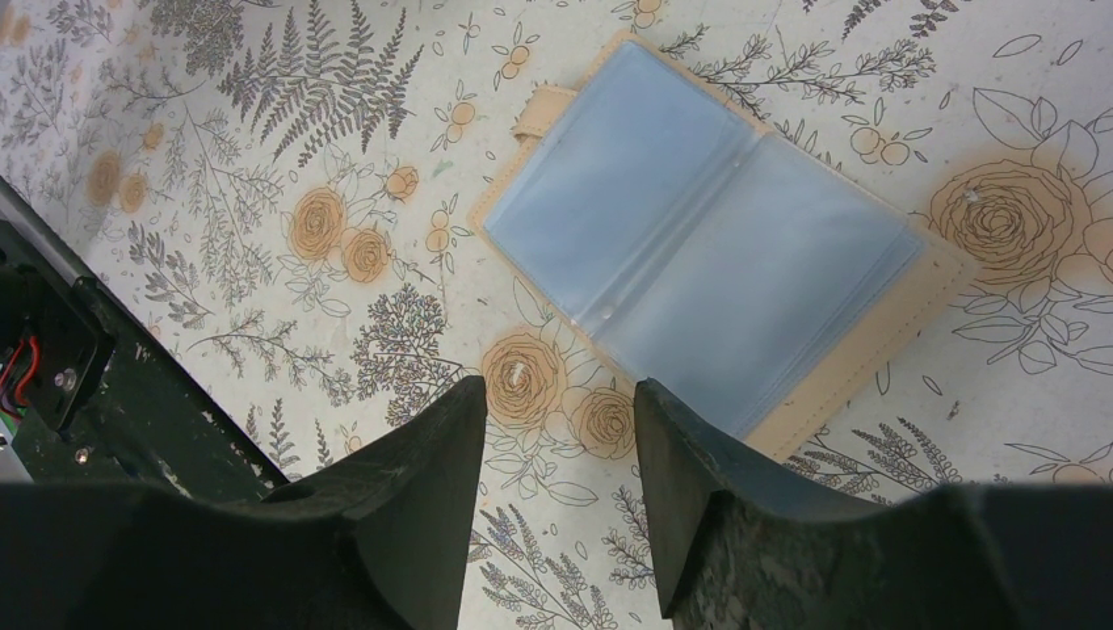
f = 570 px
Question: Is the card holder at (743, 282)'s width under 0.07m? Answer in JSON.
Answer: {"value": false}

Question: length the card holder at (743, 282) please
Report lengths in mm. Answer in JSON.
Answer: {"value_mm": 164}

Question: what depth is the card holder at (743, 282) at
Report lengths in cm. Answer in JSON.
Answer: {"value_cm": 19.5}

